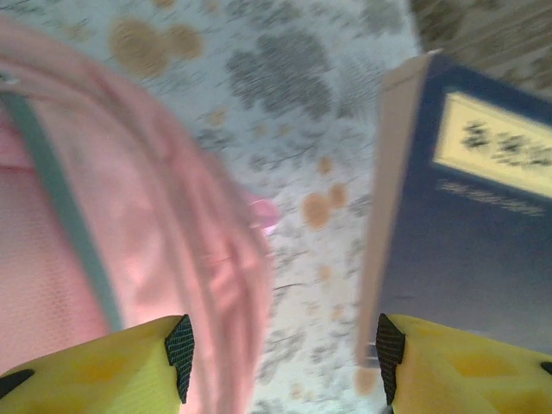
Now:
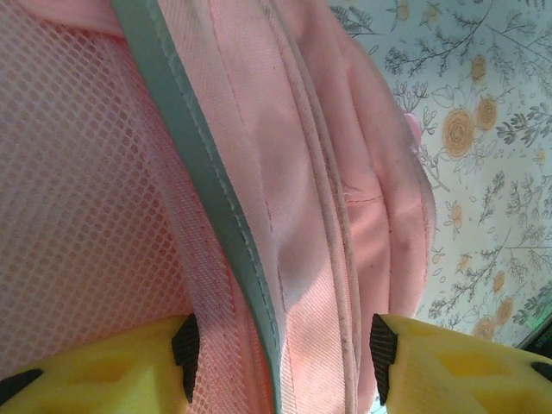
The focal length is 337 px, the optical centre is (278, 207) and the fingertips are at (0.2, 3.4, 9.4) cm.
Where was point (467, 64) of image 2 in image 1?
[315, 162]
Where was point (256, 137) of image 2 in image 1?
[121, 219]
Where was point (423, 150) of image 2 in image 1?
[288, 225]
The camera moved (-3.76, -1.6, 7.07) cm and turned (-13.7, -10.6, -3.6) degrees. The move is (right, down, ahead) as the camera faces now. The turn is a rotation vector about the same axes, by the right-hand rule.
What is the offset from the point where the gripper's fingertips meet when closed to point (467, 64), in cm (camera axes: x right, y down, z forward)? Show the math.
Same point in image 1: (315, 162)
Lens distortion: small
With the camera's turn undone = (315, 162) rotated by (13.7, 10.6, 3.6) degrees = (391, 76)
Disparity in x = 391 - 467 = -76 px
Pixels from centre = 391 - 278 = 113 px
Depth = (focal length * move right - pixels from centre * move ahead) / disparity = (337 * (-3.76) - 113 * 7.07) / (-76) = (-1267.12 - 798.91) / (-76) = -2066.03 / (-76) = 27.2 cm
Right of the camera ≈ 15.5 cm
Down from the camera ≈ -11.7 cm
From the fingertips = (right, down, depth) - fingertips = (15.5, -11.7, 27.2) - (0.2, 3.4, 9.4) = (15.3, -15.1, 17.8) cm
Would closing now pinch that exact spot? no
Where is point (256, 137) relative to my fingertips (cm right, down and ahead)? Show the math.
Same point in image 1: (121, 219)
Lens distortion: small
With the camera's turn undone = (121, 219) rotated by (13.7, 10.6, 3.6) degrees = (191, 131)
Disparity in x = 191 - 256 = -65 px
Pixels from centre = 191 - 278 = -87 px
Depth = (focal length * move right - pixels from centre * move ahead) / disparity = (337 * (-3.76) - (-87) * 7.07) / (-65) = (-1267.12 - (-615.09)) / (-65) = -652.03 / (-65) = 10.0 cm
Right of the camera = (x - centre x) * depth / focal length = (256 - 278) * 10.0 / 337 = -0.7 cm
Down from the camera = (y - centre y) * depth / focal length = (137 - 207) * 10.0 / 337 = -2.1 cm
From the fingertips = (right, down, depth) - fingertips = (-0.7, -2.1, 10.0) - (0.2, 3.4, 9.4) = (-0.9, -5.5, 0.6) cm
Would closing now pinch that exact spot? no
